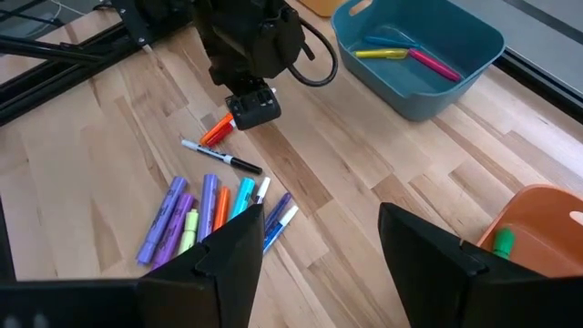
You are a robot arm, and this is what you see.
**Question:** From the camera's viewpoint, is the green marker located at x=505, y=237 to the left of the gripper?
a: No
b: Yes
**Answer:** a

**Question:** Which way in the image should the gripper move, vertically, to close in on the green marker located at x=505, y=237? Choose up or down.
a: up
b: down
**Answer:** b

**Question:** Lateral alignment with the orange marker located at x=221, y=210: which direction should the gripper move?
a: right
b: left
**Answer:** b

**Question:** Judging by the image, which way, down or up, should the teal bin located at x=430, y=23 go to reach the green marker located at x=505, y=237?
a: up
b: down
**Answer:** b

